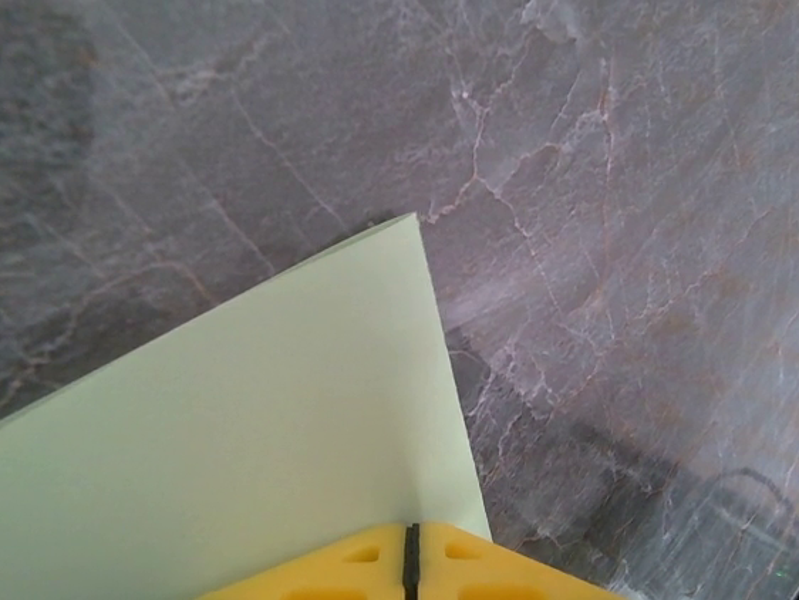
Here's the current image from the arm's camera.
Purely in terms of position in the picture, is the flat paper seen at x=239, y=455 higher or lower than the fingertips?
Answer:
Higher.
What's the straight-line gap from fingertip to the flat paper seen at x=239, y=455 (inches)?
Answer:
Around 1.6in.
